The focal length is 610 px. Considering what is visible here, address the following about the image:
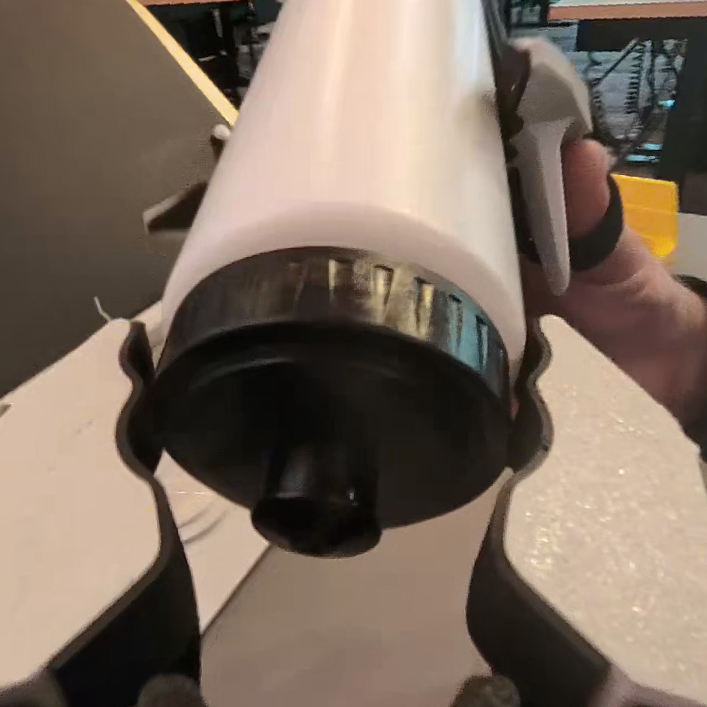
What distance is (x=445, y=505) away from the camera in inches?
4.64

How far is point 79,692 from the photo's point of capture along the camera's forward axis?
0.061 metres

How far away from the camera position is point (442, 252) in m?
0.102

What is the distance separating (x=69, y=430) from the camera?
9.0 cm

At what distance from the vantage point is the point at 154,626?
69 millimetres
